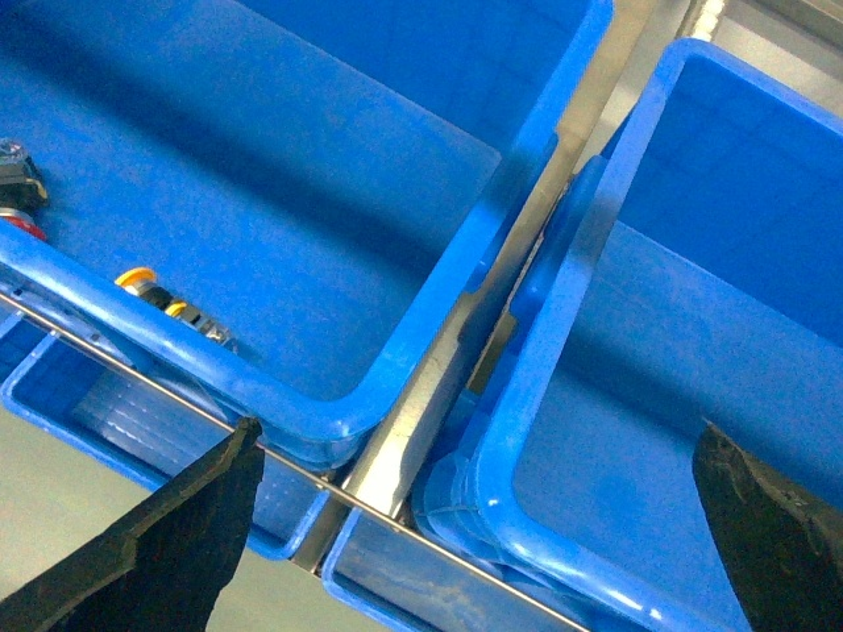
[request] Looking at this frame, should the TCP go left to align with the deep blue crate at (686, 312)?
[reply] No
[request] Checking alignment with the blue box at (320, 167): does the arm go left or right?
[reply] Left
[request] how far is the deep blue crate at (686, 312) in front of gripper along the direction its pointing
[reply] 32.8 centimetres
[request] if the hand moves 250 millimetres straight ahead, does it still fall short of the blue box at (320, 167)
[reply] Yes
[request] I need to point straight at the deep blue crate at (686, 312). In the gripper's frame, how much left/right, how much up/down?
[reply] Right 20.9 centimetres, then down 14.5 centimetres
